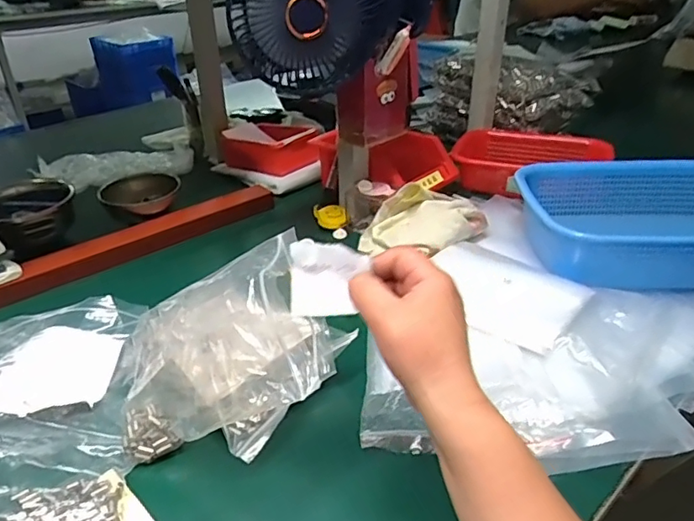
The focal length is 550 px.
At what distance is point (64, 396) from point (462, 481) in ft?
1.153

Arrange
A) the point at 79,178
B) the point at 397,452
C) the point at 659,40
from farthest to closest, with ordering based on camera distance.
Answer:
the point at 659,40, the point at 79,178, the point at 397,452

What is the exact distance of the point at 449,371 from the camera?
13.14 inches

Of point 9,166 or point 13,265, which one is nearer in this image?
point 13,265

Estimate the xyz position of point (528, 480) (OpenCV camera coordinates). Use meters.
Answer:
(0.106, 0.128, 0.322)

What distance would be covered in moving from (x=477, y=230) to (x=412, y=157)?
0.151m

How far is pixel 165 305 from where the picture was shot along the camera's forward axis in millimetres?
454

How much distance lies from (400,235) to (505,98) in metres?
0.393

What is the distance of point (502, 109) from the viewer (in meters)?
0.926

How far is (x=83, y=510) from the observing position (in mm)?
367

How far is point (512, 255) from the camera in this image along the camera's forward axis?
67.1cm

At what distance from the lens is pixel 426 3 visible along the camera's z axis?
601 mm

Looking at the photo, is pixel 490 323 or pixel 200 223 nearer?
pixel 490 323

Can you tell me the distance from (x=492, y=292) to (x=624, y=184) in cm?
29.2

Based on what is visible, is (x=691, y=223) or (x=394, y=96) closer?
(x=394, y=96)

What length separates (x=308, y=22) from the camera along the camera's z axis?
527mm

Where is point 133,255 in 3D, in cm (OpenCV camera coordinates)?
(-28.5, -0.6, 72.6)

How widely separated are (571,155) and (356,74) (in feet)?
1.432

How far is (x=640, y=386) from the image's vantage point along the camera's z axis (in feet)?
1.522

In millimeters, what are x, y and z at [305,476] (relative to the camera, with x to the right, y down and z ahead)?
(-34, 175, 440)

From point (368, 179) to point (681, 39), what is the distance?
1.245 meters

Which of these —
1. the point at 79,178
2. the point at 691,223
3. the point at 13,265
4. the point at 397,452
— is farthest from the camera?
the point at 79,178

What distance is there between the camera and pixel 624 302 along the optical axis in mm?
541
